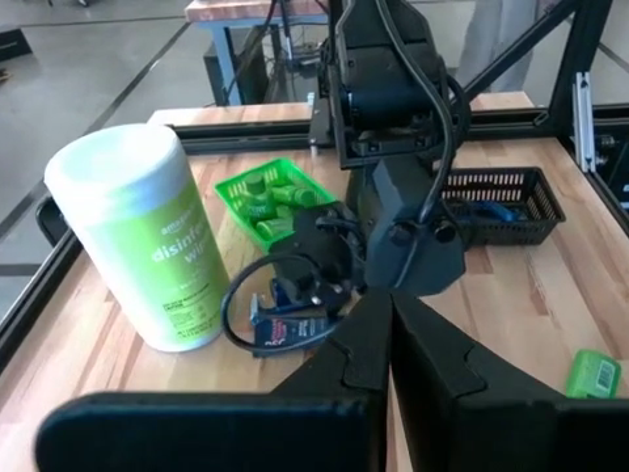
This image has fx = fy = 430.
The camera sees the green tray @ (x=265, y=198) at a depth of 52.3 cm.
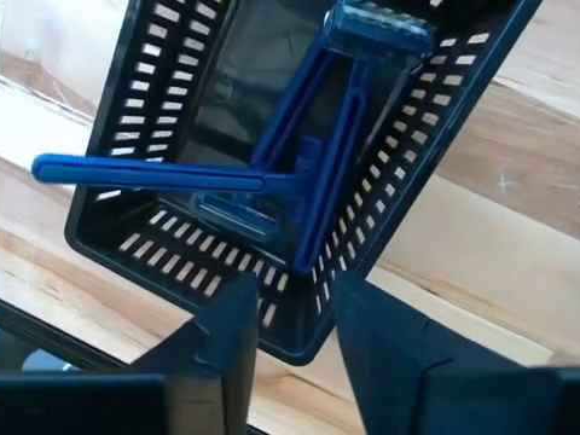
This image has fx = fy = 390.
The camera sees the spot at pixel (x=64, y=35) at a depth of 18.3 cm.
